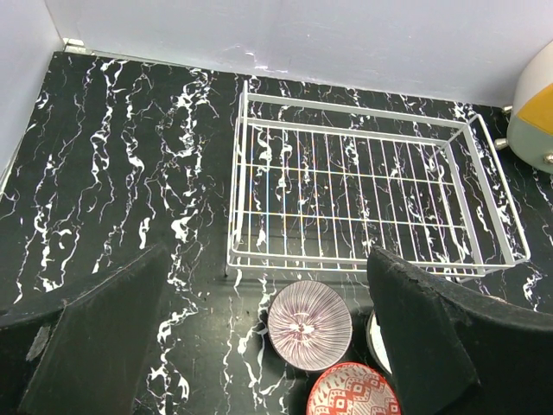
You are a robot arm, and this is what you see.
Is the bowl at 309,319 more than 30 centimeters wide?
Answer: No.
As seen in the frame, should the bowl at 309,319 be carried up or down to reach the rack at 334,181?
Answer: Up.
